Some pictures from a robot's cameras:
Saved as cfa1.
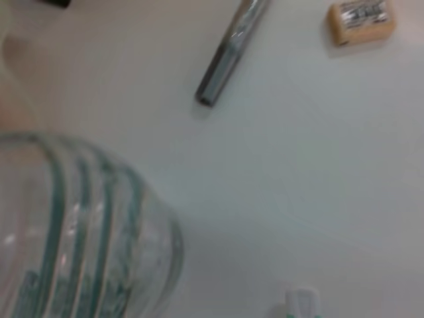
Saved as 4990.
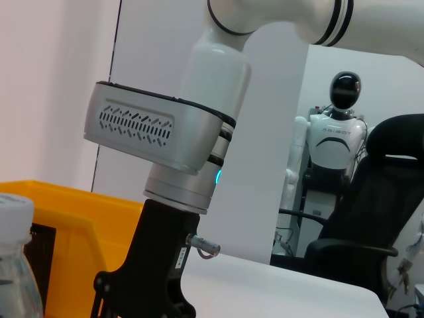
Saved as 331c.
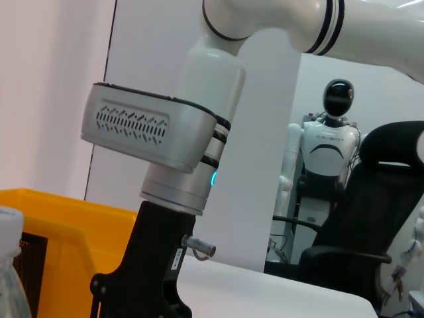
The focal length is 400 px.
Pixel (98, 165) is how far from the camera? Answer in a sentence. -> Seen from the camera, pixel (98, 165) lies at a depth of 86.1 centimeters.
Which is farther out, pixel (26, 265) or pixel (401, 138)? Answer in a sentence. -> Ranking pixel (26, 265) and pixel (401, 138) by depth, the farther comes out as pixel (401, 138).
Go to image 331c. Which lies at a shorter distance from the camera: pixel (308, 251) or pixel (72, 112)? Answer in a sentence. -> Depth-wise, of pixel (308, 251) and pixel (72, 112), the nearer is pixel (72, 112).
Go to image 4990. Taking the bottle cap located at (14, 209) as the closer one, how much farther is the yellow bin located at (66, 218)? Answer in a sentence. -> The additional distance from the camera to the yellow bin located at (66, 218), beyond the bottle cap located at (14, 209), is 23.6 centimeters.
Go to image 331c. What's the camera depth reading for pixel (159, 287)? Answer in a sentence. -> Judging by eye, pixel (159, 287) is 34.2 centimeters from the camera.
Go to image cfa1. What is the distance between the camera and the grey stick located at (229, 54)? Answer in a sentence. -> Judging by eye, the grey stick located at (229, 54) is 22.5 centimeters from the camera.
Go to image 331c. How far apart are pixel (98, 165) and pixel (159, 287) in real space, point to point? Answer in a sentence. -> The straight-line distance between pixel (98, 165) and pixel (159, 287) is 56.2 centimeters.
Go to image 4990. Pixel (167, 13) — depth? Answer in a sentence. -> The distance from the camera to pixel (167, 13) is 82.8 centimeters.
